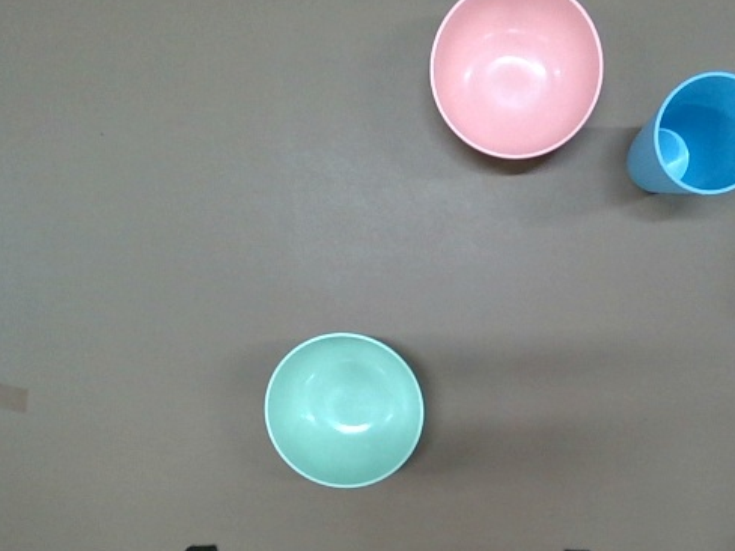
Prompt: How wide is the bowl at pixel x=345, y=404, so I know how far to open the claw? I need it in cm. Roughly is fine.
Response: 14

